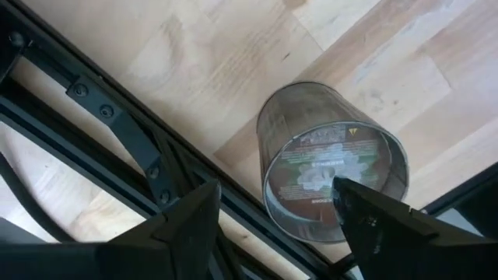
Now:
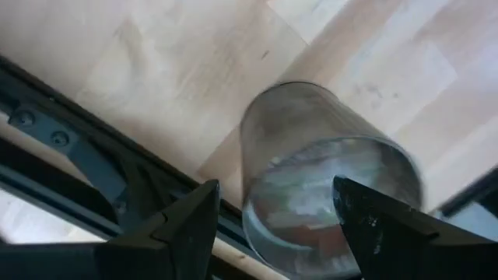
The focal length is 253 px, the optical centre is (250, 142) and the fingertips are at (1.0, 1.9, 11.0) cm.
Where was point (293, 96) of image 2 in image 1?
[308, 92]
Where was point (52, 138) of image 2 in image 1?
[100, 109]
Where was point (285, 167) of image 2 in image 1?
[298, 148]
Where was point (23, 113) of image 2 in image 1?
[79, 86]
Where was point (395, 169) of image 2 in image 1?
[388, 157]
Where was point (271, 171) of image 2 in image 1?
[287, 150]
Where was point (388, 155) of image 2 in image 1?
[384, 146]
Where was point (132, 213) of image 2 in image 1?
[163, 177]
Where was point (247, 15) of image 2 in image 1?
[275, 21]
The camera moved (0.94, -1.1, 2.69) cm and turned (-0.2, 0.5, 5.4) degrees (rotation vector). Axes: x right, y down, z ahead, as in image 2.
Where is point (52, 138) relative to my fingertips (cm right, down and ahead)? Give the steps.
In image 1: (100, 109)
Lens distortion: small
Without the rotation = (100, 109) rotated by (0.2, -0.5, -5.4) degrees = (94, 122)
Shift in x = 94 − 52 = 42 px
Pixels from centre = 94 − 250 = -156 px
Depth = (focal length × move right − pixels from centre × move ahead) / shift = (253 × 0.94 − (-156) × 2.69) / 42 = (237.82 − (-419.64)) / 42 = 657.46 / 42 = 15.7 cm
Right of the camera ≈ -12.5 cm
Down from the camera ≈ -0.3 cm
From the fingertips = (right, down, depth) − fingertips = (-12.5, -0.3, 15.7) − (1.0, 1.9, 11.0) = (-13.5, -2.2, 4.7) cm
If I closed now, would that point be between the fingertips? no
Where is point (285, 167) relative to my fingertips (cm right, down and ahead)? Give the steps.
In image 1: (298, 148)
Lens distortion: small
Without the rotation = (298, 148) rotated by (0.2, -0.5, -5.4) degrees = (296, 143)
Shift in y = 143 − 167 = -24 px
Pixels from centre = 143 − 142 = 1 px
Depth = (focal length × move down − pixels from centre × move ahead) / shift = (253 × (-1.1) − 1 × 2.69) / (-24) = (-278.3 − 2.69) / (-24) = -280.99 / (-24) = 11.7 cm
Right of the camera = (x − centre x) × depth / focal length = (285 − 250) × 11.7 / 253 = 1.6 cm
Down from the camera = (y − centre y) × depth / focal length = (167 − 142) × 11.7 / 253 = 1.2 cm
From the fingertips = (right, down, depth) − fingertips = (1.6, 1.2, 11.7) − (1.0, 1.9, 11.0) = (0.6, -0.7, 0.7) cm
If I closed now, would that point be between the fingertips? maybe
